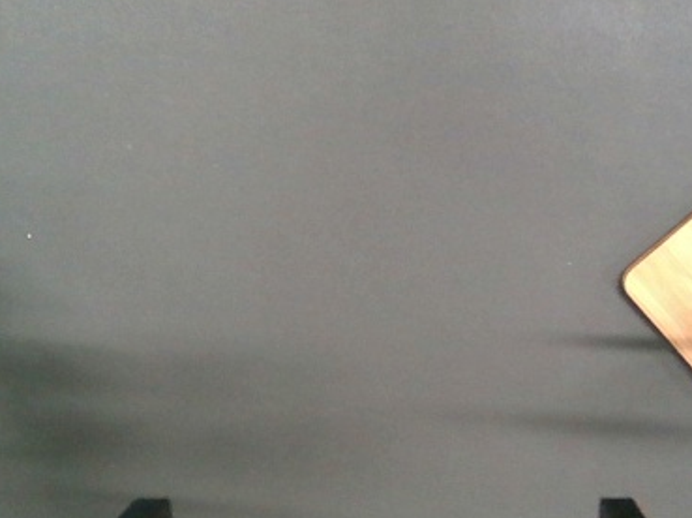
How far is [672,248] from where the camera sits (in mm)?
522

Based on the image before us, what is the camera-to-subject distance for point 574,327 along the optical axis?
1.811 feet

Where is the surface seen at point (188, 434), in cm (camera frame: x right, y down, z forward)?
(-12.8, 14.5, 61.3)

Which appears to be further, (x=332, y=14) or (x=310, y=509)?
(x=310, y=509)

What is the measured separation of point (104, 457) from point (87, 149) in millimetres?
255

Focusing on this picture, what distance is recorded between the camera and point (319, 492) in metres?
0.605

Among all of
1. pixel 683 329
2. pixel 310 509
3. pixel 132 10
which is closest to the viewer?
pixel 683 329

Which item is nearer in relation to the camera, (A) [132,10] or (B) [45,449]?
(A) [132,10]

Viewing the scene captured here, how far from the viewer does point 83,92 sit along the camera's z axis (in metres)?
0.581

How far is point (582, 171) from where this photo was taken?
1.751 ft

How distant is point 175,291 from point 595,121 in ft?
1.157

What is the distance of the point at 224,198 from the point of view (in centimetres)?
57.8

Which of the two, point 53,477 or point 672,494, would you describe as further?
point 53,477

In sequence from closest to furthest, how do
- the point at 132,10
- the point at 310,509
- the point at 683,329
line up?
the point at 683,329 < the point at 132,10 < the point at 310,509

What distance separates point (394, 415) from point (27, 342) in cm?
30.8

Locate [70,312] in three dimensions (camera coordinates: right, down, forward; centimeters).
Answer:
(-22.1, 4.4, 61.1)

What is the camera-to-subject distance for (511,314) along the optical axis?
55.8 cm

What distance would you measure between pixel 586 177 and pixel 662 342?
0.470 feet

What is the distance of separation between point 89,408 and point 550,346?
1.252 feet

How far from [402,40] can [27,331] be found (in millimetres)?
383

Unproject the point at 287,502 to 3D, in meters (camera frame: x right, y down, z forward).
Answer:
(-0.047, 0.203, 0.610)

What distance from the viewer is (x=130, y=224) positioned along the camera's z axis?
592mm

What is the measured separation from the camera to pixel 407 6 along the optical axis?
1.754 feet
